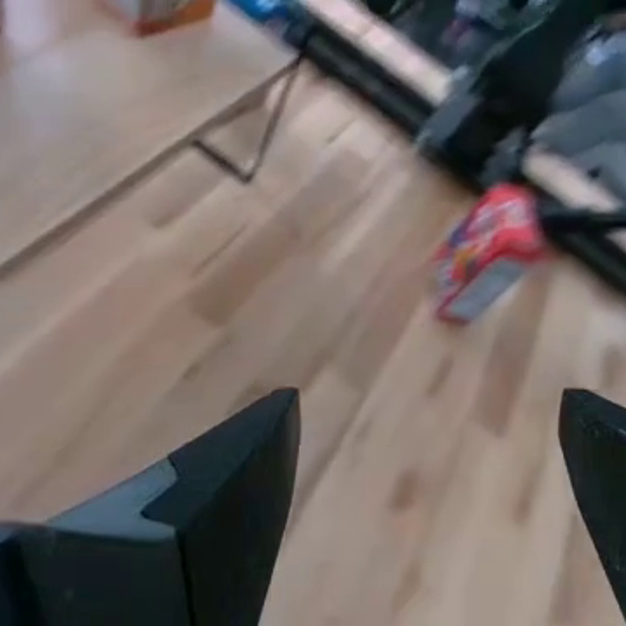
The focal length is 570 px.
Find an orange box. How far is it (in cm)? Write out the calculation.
Pixel: (492, 246)
Endpoints: (436, 302), (534, 204)
Apparent size = √((534 - 436)² + (302 - 204)²) = 139 px
Actual size ≈ 13.2 cm
Depth = focal length × actual size / apparent size = 570 × 13.2 / 139 = 54.1 cm
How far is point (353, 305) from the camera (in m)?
0.532
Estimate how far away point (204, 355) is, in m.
0.441
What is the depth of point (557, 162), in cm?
83.2
